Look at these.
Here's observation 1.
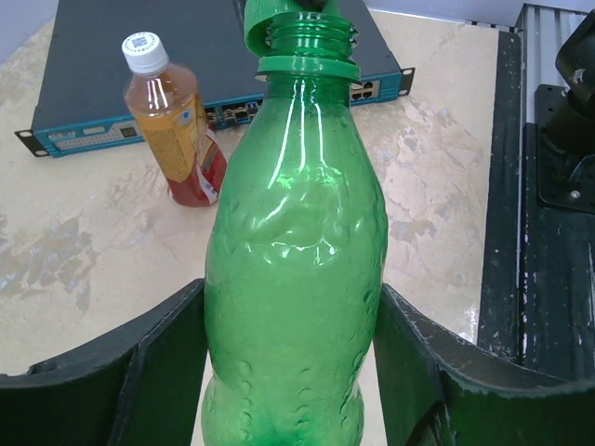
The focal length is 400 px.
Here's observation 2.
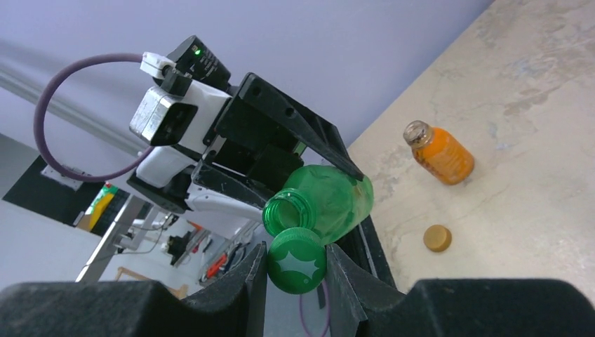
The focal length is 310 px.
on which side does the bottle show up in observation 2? right
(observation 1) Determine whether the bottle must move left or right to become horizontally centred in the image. right
